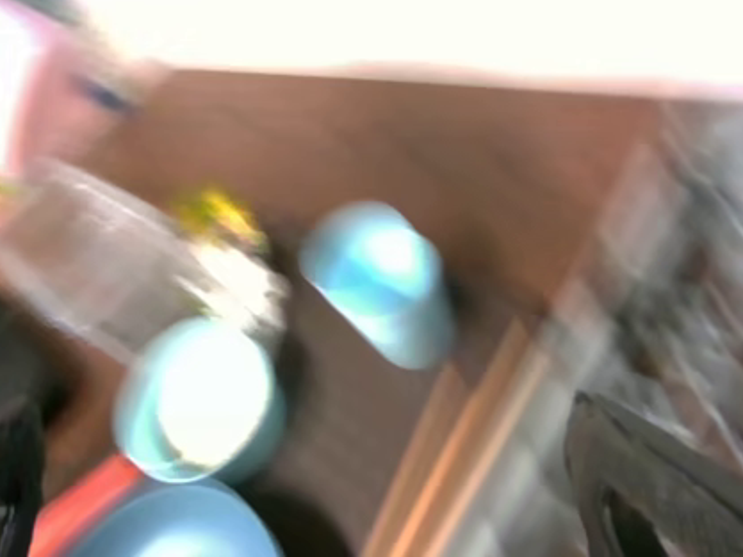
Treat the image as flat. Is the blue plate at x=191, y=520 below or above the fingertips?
below

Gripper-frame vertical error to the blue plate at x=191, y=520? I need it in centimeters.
26.5 centimeters down

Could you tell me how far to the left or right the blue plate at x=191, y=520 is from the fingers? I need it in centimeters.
8.1 centimeters left

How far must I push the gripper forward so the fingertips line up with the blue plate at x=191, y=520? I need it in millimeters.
199 millimeters

